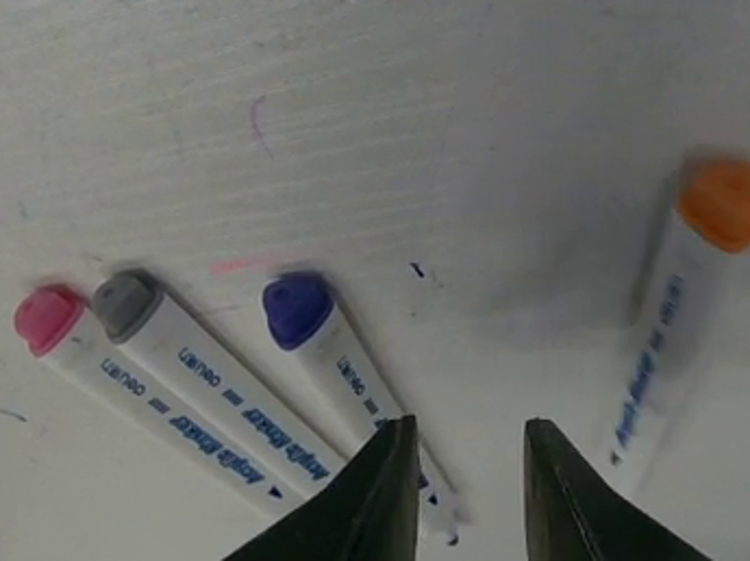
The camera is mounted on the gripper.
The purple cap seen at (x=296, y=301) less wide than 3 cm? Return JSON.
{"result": true}
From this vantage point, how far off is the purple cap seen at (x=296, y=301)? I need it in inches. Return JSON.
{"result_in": 6.1}
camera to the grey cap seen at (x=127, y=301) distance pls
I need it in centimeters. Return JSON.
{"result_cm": 15.9}
